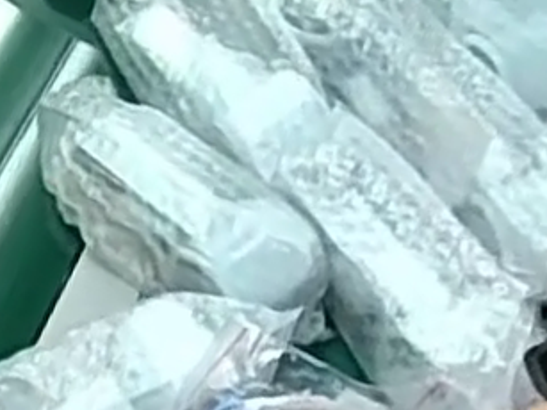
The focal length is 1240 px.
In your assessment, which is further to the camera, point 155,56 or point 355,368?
point 155,56

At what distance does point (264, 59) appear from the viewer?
670 millimetres

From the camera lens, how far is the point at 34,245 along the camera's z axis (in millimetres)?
679

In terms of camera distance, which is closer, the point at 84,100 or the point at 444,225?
the point at 444,225

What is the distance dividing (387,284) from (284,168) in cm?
7.6

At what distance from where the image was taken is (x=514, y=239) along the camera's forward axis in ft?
1.990

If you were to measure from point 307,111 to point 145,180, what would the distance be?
92mm

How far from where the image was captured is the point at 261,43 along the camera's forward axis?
0.674m

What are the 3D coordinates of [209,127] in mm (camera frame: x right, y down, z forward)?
(-34, -41, 647)

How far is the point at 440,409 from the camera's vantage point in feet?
1.831

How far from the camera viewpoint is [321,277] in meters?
0.621

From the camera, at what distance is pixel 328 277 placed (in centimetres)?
61.9

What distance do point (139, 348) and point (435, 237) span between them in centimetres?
14.7

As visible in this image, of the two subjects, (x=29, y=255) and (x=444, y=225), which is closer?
(x=444, y=225)

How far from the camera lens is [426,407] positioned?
1.848ft

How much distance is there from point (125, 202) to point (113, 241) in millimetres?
24

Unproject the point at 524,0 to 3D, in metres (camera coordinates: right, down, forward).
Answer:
(0.137, -0.112, 0.693)

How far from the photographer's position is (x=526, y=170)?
24.52 inches

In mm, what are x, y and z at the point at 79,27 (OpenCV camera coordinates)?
(-132, -121, 830)

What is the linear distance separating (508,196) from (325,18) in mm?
139

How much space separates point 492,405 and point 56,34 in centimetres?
42.5
